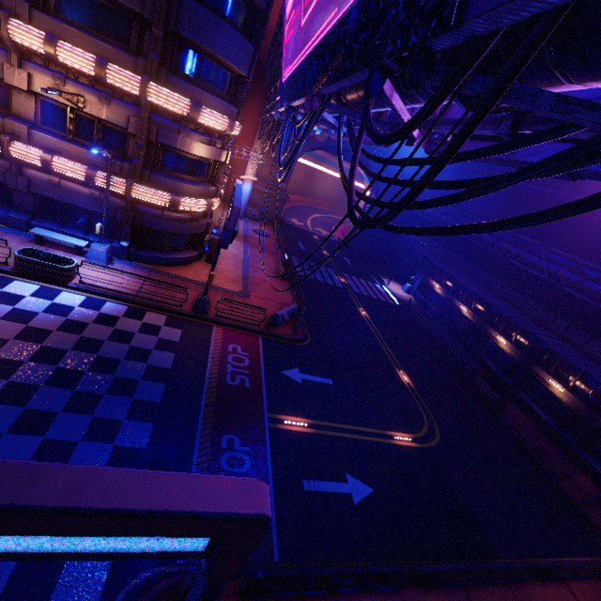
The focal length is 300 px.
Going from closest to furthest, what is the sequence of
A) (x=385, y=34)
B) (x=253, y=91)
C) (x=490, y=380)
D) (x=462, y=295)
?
(x=385, y=34), (x=490, y=380), (x=462, y=295), (x=253, y=91)

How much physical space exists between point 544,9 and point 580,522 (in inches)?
841

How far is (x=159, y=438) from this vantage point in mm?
9922

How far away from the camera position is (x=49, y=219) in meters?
16.9

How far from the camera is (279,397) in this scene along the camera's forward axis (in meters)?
13.6

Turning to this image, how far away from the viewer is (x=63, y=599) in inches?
247

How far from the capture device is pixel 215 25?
1390 centimetres

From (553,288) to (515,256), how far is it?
365 cm

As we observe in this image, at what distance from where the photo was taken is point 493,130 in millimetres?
4363

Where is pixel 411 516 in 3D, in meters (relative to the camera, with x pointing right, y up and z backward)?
(4.13, -7.99, -11.14)

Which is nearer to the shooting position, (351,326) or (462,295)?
(351,326)

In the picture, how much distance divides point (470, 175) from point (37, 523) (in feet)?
148

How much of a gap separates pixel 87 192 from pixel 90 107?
4045 mm

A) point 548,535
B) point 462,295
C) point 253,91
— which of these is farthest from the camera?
point 253,91

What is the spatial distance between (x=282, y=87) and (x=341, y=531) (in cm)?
1726

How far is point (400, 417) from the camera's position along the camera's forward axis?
15.9m

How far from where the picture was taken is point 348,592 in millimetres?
8133

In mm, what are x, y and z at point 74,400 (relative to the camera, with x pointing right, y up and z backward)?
(-7428, -3289, -9883)

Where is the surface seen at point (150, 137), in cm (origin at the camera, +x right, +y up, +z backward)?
(-756, 822, -1516)

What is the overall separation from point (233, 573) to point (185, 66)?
1919 cm

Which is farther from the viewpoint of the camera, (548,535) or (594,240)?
(594,240)

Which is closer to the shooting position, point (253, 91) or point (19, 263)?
point (19, 263)

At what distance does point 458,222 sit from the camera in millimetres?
31094
